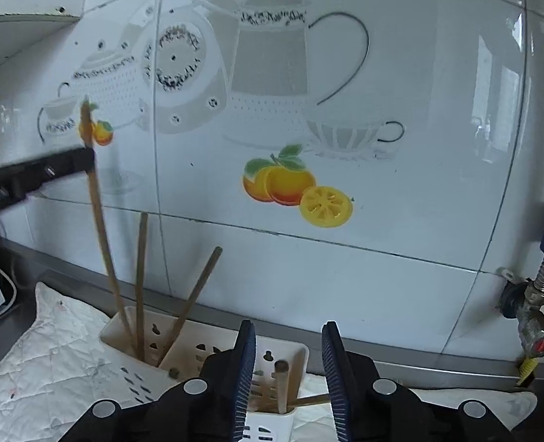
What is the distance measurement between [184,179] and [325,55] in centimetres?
17.4

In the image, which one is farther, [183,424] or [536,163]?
[536,163]

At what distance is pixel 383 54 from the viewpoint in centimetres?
20.0

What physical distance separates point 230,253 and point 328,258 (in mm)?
100

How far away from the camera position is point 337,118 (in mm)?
231

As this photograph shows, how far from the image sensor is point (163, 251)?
33.6 cm

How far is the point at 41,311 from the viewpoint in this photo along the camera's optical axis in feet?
1.381

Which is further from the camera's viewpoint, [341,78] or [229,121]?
[229,121]

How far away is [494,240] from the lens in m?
0.220

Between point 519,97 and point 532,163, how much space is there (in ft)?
0.186

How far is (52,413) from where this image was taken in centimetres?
26.4

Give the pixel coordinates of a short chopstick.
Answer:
(282, 384)

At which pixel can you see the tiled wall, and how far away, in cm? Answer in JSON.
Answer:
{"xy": [385, 165], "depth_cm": 23.2}

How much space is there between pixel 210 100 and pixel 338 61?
0.115 meters

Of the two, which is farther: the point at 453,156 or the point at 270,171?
the point at 270,171

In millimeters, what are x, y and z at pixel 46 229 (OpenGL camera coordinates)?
(-376, -2, -407)

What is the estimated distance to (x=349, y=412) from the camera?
0.069 meters

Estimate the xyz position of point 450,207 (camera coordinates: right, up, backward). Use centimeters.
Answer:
(14.9, 1.5, -22.6)

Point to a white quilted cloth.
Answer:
(39, 413)

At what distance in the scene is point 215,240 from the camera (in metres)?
0.308
